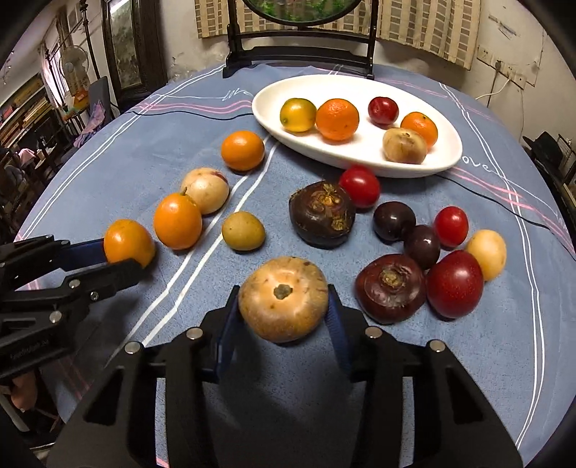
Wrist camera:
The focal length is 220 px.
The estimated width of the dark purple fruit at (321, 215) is 4.2 cm.
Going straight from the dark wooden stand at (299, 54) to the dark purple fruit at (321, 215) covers 50.3 cm.
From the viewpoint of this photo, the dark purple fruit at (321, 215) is 13.4 cm away.
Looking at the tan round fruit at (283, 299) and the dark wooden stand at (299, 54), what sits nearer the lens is the tan round fruit.
